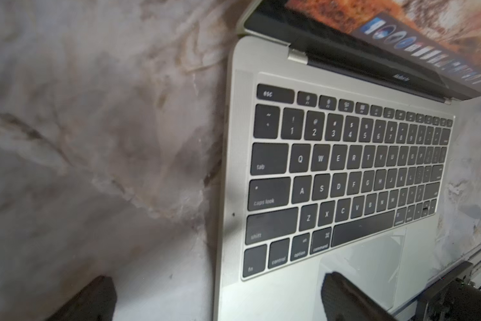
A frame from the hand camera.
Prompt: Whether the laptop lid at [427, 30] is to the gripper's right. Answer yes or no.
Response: Yes

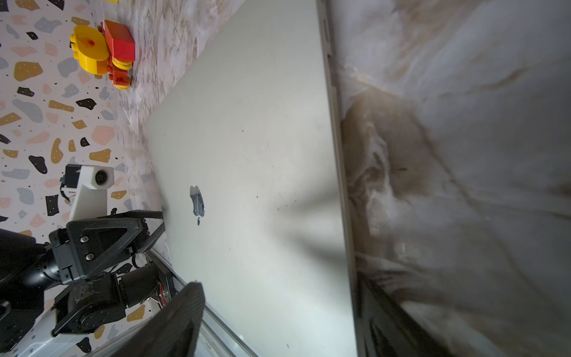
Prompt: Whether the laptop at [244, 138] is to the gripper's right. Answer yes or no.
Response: No

